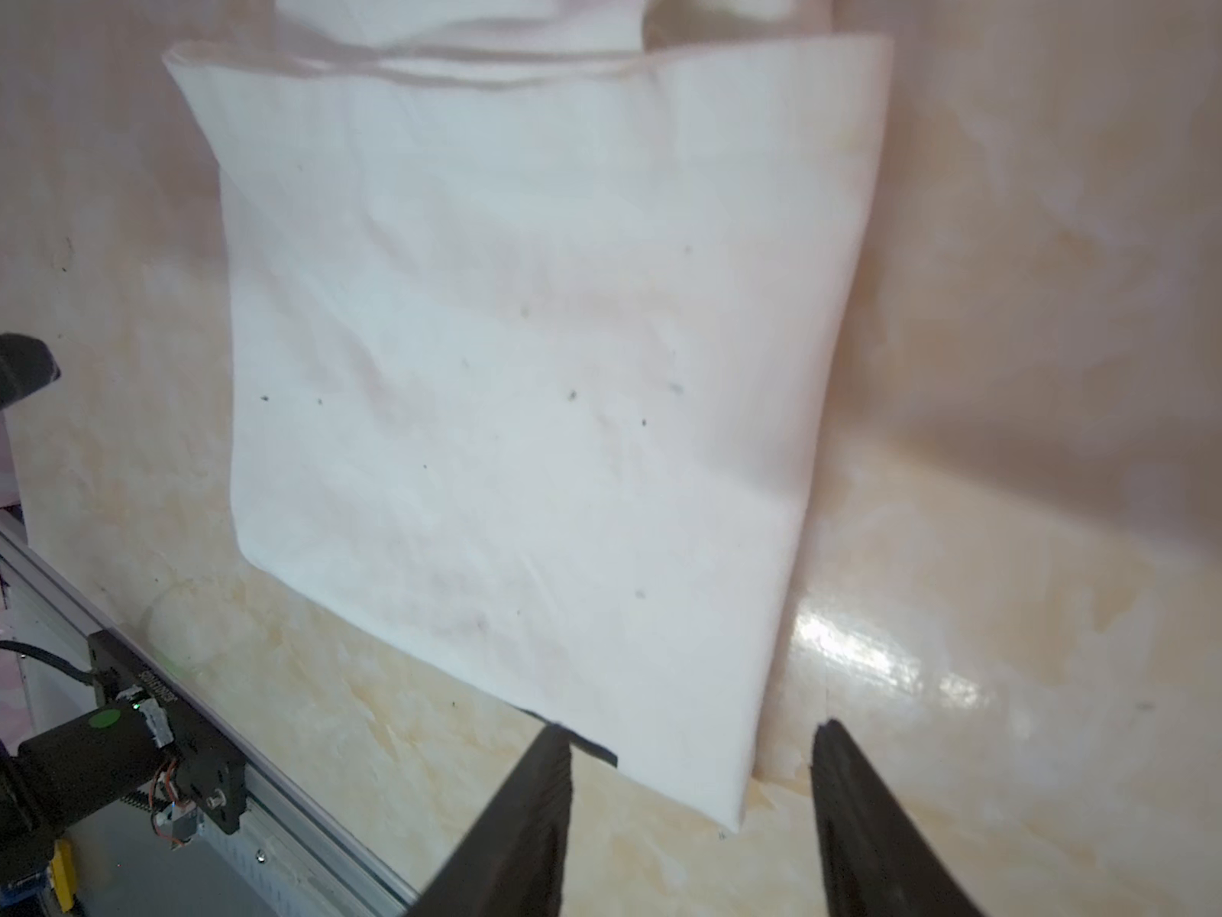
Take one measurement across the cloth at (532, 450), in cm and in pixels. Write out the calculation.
Real span: about 21.6 cm
Endpoints: (528, 57), (536, 711)
Span in pixels = sqrt((536 - 528)^2 + (711 - 57)^2) = 654 px
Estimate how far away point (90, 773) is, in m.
0.347
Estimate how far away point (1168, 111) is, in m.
0.109
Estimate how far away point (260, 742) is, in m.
0.350
